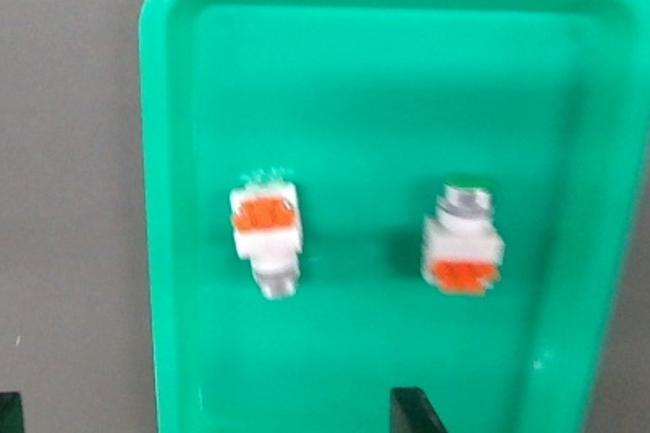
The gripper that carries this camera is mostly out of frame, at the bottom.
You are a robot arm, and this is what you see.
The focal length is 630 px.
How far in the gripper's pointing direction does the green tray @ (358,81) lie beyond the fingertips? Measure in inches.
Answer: 7.7 in
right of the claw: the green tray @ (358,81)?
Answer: yes
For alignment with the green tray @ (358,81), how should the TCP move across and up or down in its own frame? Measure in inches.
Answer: right by 2.8 in, up by 4.3 in
